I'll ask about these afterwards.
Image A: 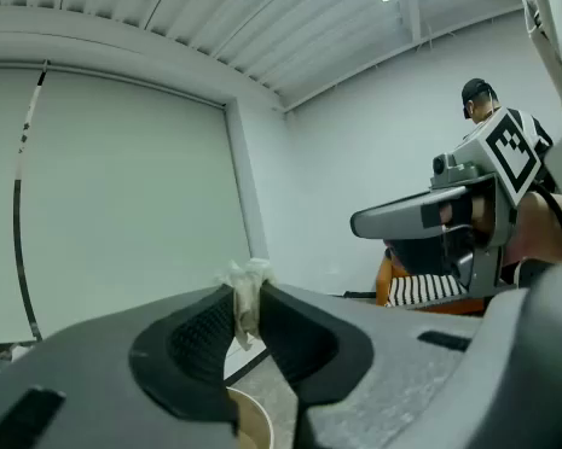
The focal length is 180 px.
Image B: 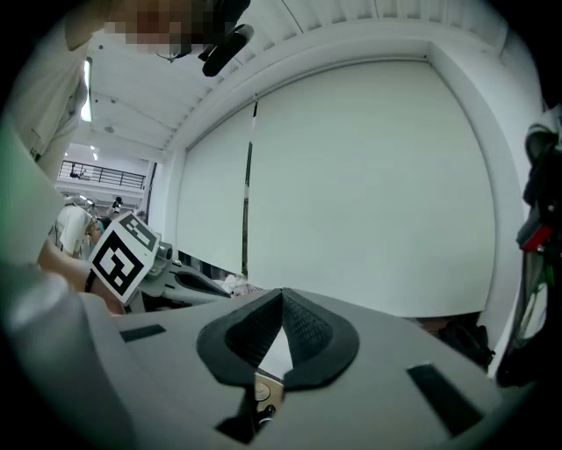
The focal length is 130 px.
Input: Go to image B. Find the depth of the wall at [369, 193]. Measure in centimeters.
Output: about 67 cm
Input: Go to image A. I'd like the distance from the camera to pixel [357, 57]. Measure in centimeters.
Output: about 167 cm
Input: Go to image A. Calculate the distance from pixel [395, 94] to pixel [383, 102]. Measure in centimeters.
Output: about 19 cm
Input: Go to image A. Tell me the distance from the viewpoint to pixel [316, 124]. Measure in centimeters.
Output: about 231 cm
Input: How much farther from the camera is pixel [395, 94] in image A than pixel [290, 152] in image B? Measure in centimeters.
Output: 81 cm
